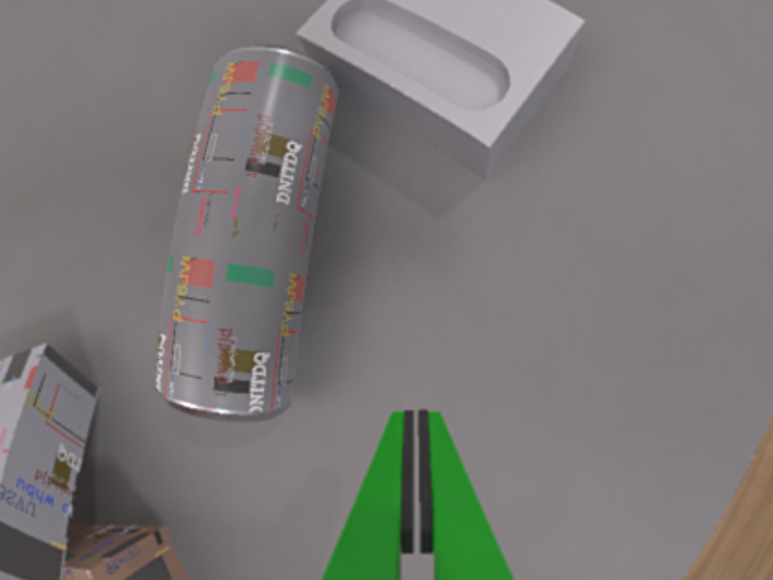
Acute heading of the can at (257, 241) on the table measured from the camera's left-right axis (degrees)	83
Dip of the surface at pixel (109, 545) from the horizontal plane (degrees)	90
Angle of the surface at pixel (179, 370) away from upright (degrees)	83
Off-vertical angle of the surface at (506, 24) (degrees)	90
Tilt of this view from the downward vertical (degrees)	10
